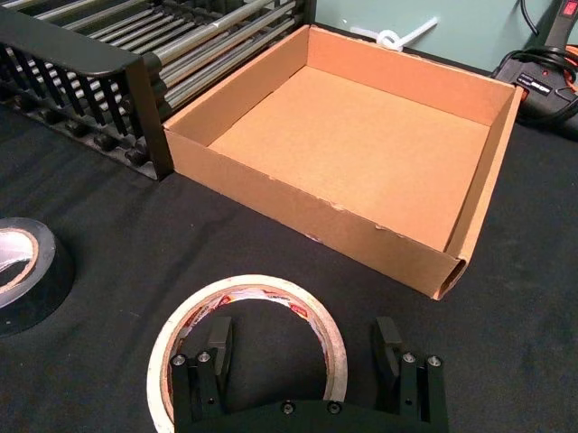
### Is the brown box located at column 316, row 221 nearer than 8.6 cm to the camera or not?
No

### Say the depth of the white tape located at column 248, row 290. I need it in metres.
0.195 m

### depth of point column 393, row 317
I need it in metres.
0.193 m

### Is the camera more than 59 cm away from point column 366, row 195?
No

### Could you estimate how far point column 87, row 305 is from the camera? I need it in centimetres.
19.1 cm

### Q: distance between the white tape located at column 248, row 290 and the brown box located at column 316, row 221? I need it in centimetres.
5.6 cm

